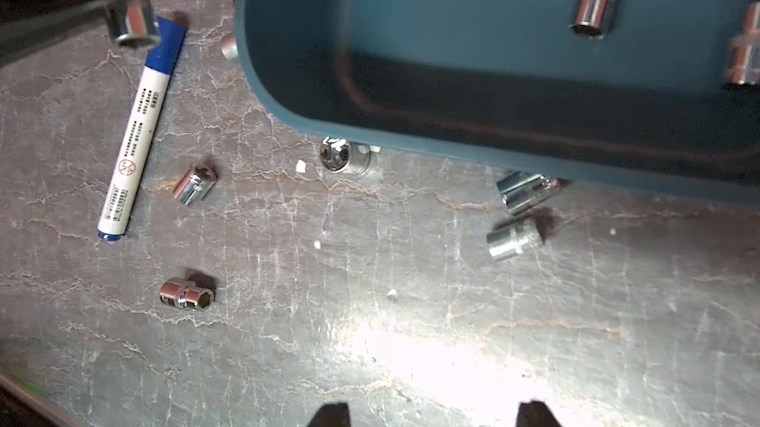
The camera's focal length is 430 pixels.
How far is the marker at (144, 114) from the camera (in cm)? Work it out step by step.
True span: about 14.4 cm
Edges: (108, 241), (172, 21)
Span in the image = sqrt((172 - 108)^2 + (241 - 21)^2) = 229 px
Depth = focal length * true span / span in the image = 430 * 14.4 / 229 = 27.0 cm
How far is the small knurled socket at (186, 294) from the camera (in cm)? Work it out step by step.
True span: about 3.3 cm
Edges: (160, 289), (212, 299)
Span in the image = sqrt((212 - 160)^2 + (299 - 289)^2) = 53 px
Depth = focal length * true span / span in the image = 430 * 3.3 / 53 = 26.8 cm
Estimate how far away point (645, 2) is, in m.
0.19
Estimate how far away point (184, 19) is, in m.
0.28
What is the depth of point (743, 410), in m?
0.17
